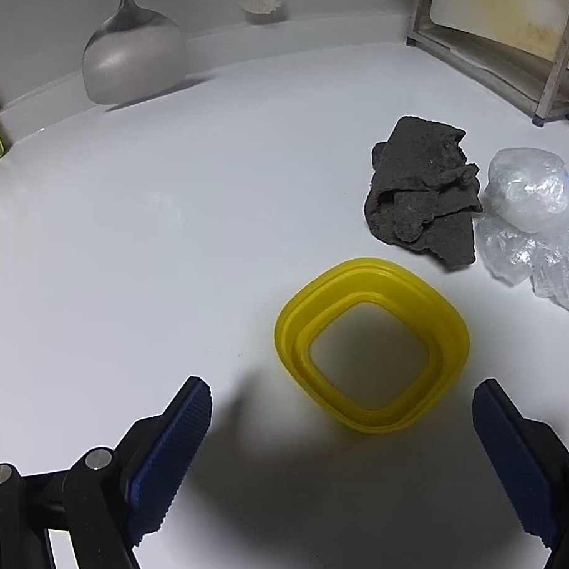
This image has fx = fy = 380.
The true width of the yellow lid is 7.4 centimetres.
